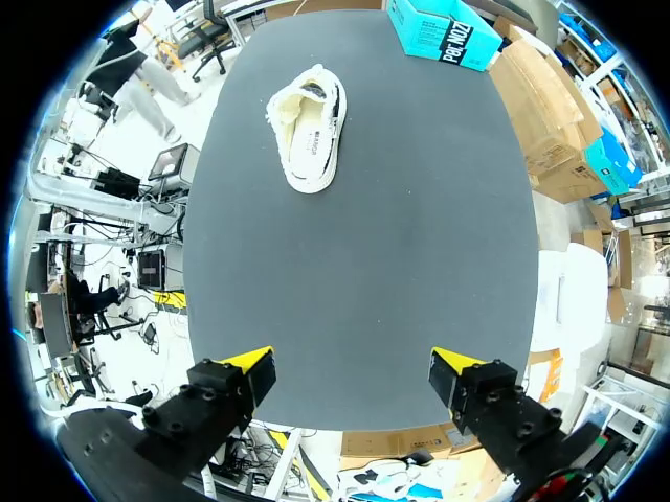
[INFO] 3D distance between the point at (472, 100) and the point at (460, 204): 27.9 cm.
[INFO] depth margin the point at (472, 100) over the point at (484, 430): 28.1 cm.
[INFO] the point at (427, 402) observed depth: 32.4 cm.
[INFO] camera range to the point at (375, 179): 32.8 cm.
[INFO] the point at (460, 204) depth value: 32.5 cm.
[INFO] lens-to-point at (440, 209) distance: 32.6 cm.
